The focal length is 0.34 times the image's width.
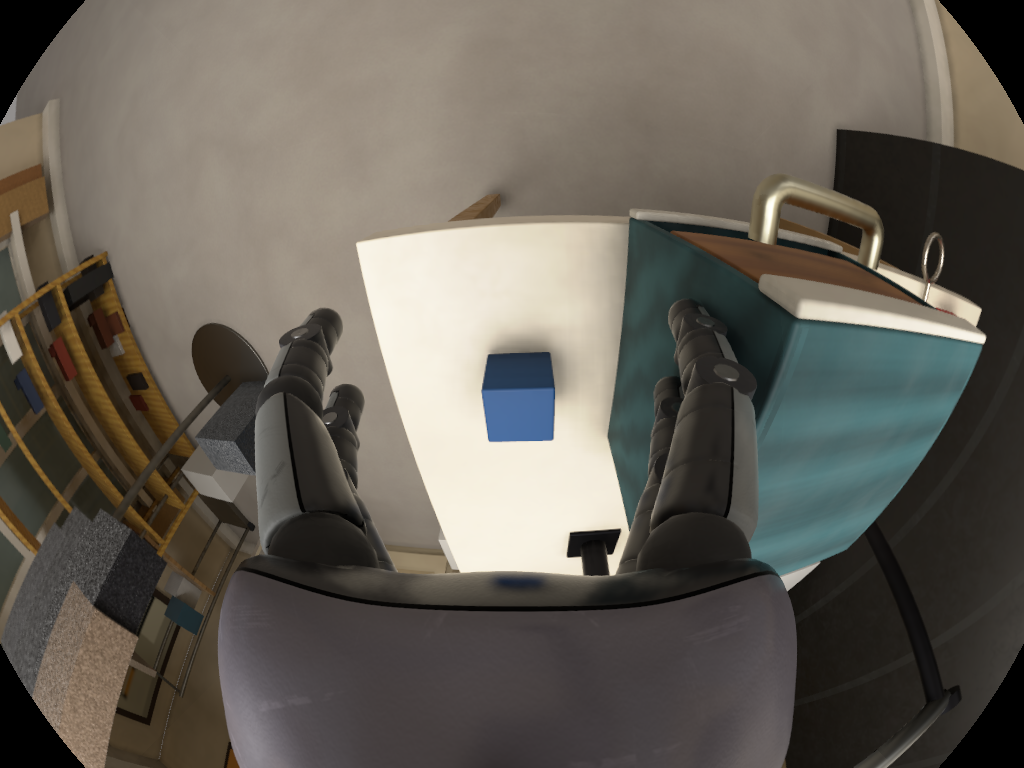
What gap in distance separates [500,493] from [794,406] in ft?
1.084

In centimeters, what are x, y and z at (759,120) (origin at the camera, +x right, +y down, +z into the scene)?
(76.3, -81.2, 64.7)

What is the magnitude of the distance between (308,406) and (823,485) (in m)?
0.203

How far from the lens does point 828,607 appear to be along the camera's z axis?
71.1cm

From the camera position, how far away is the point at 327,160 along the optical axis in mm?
789

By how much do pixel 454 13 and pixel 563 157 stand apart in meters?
0.555

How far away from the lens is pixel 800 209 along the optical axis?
2.581 ft

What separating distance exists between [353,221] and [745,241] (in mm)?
1059

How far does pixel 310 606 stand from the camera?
2.8 centimetres

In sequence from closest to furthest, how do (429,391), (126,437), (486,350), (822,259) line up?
(822,259), (486,350), (429,391), (126,437)

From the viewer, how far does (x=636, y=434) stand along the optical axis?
223 millimetres

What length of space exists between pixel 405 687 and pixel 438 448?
0.324 m

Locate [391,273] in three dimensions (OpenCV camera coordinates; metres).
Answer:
(-0.089, -0.081, 0.236)

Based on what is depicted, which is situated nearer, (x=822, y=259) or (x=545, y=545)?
(x=822, y=259)

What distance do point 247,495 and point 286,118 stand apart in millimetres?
2312

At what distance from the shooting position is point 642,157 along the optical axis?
782 mm

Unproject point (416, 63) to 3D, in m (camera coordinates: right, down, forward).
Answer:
(-0.263, -0.881, 0.635)

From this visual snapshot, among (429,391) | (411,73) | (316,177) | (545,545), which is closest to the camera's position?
(429,391)

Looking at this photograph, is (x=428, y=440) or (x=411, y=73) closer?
(x=428, y=440)

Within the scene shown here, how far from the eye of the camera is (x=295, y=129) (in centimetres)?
71.5

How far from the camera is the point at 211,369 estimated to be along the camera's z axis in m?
1.222

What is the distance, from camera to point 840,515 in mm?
130

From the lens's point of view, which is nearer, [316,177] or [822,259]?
[822,259]
